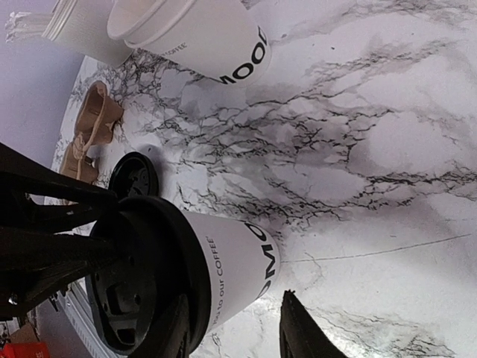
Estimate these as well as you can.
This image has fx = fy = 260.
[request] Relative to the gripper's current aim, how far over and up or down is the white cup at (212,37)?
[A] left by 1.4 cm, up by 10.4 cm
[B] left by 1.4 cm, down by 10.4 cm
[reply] [A]
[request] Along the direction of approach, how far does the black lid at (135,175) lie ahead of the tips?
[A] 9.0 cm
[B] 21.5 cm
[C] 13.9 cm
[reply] [B]
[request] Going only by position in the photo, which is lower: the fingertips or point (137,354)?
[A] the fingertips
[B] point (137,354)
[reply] [B]
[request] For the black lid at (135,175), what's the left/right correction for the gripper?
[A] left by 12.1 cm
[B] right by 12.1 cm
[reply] [A]
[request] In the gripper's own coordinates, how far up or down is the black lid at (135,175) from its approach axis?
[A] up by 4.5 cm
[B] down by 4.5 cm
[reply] [B]
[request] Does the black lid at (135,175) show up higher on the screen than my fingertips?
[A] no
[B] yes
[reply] [B]
